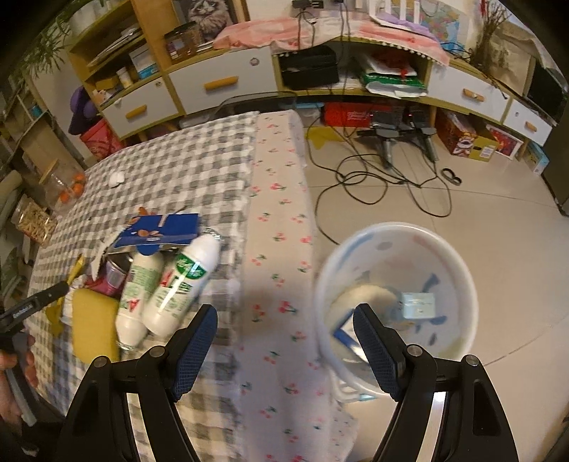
Question: Estimate the camera's range to the spot at pixel (349, 177). Use cm.
Answer: around 65.8 centimeters

Question: Estimate the camera's range to the small pale box located at (420, 306). Use cm.
Answer: around 23.3 centimeters

Question: Estimate the camera's range to the white bin located at (459, 270). Use cm.
Answer: around 19.1 centimeters

Question: Estimate the camera's range to the blue carton located at (160, 235). Use cm.
Answer: around 19.8 centimeters

Question: Estimate the camera's range to the spot at pixel (148, 287). Use cm.
Answer: around 19.3 centimeters

Question: Estimate the camera's range to the spot at pixel (273, 64). Use cm.
Answer: around 51.1 centimeters

